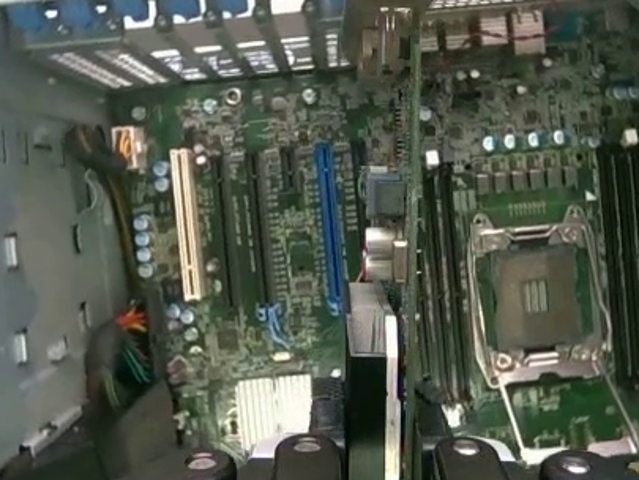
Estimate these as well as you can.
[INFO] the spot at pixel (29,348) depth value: 10 in
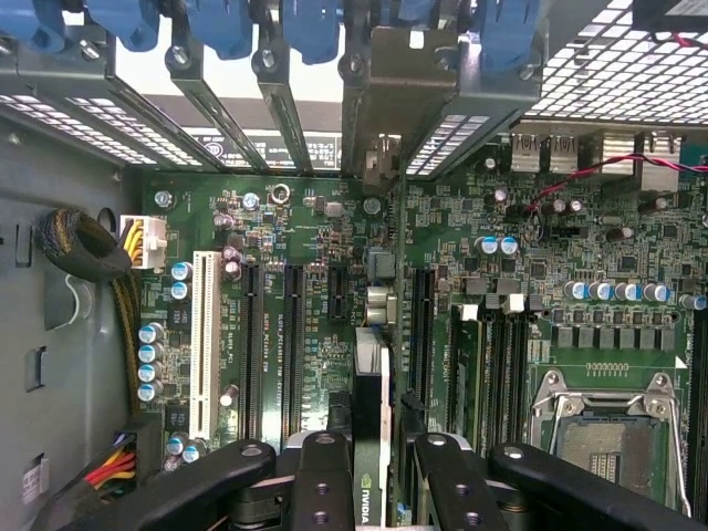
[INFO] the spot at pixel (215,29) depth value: 4 in
